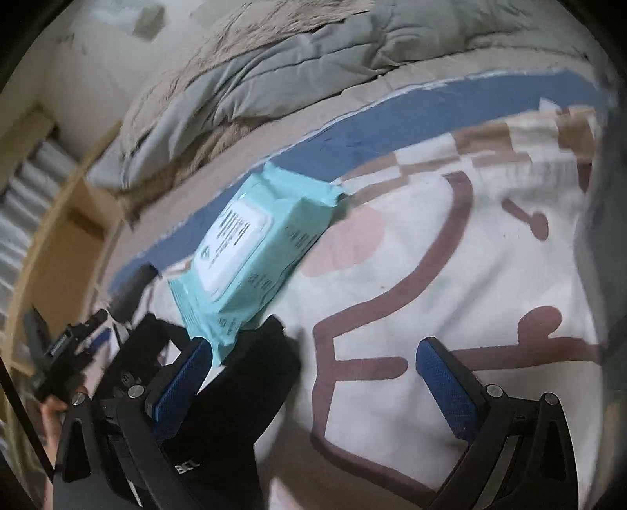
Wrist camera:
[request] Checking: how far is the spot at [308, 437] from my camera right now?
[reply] ~10.5 centimeters
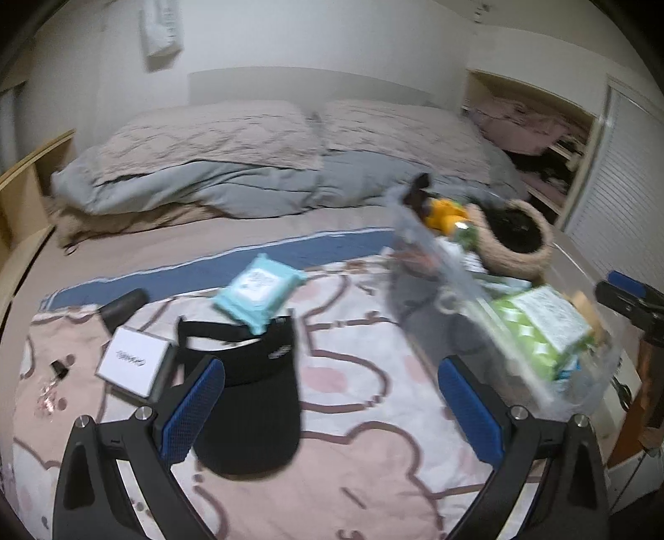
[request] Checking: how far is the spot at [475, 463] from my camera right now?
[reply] ~22.7 centimeters
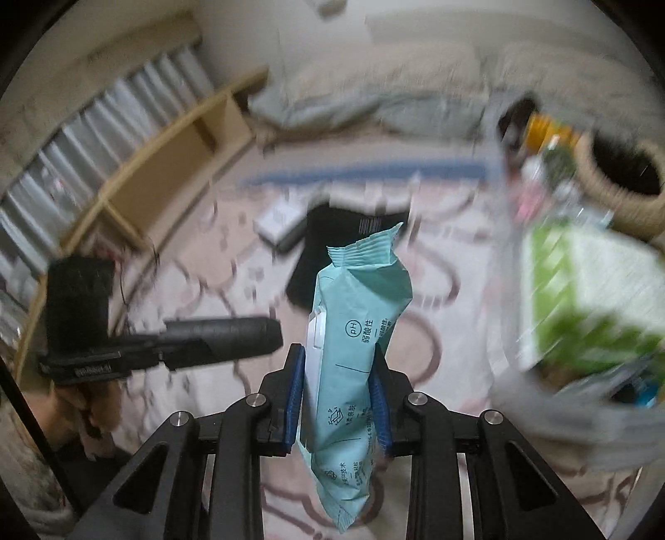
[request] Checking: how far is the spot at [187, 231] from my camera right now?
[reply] ~70.0 centimeters
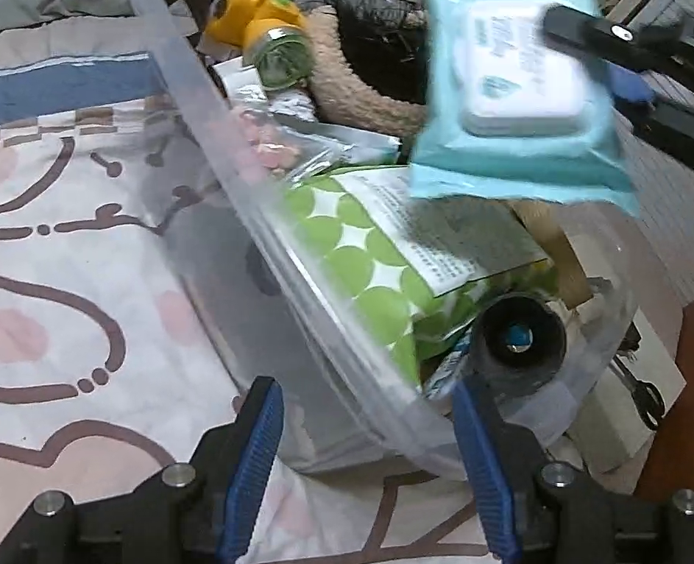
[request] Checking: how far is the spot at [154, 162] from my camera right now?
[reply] ~38.0 centimeters
